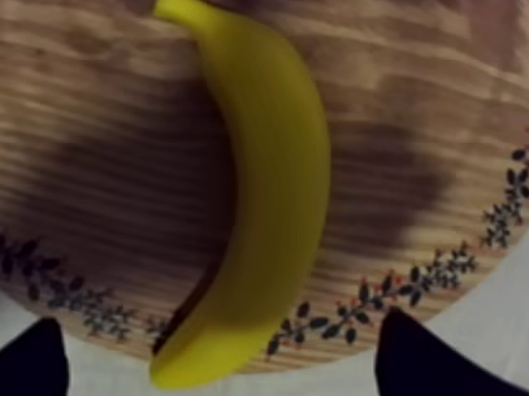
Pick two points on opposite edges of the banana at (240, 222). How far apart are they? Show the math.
Actual size ≈ 12.5 cm
Opposite edges: (239, 368), (243, 15)
Apparent size = sqrt((243 - 239)^2 + (368 - 15)^2) = 353 px
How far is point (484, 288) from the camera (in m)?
0.23
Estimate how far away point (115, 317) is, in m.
0.20
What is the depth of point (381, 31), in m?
0.18
